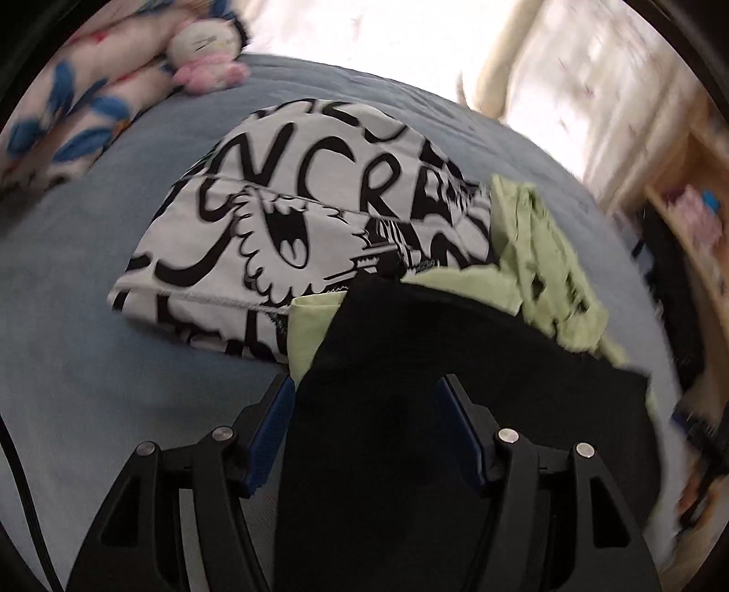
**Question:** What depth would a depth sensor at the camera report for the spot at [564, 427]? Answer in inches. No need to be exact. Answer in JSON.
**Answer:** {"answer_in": 6}

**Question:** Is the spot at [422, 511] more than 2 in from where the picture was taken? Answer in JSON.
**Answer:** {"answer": true}

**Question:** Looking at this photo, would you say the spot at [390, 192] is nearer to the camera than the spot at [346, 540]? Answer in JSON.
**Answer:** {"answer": false}

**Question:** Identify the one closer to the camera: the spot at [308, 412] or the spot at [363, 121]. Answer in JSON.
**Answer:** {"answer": "spot at [308, 412]"}

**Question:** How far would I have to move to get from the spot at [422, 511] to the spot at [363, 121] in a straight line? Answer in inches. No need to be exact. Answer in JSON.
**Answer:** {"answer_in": 12}

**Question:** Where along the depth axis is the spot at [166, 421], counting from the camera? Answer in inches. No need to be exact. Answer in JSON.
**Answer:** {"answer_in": 5}

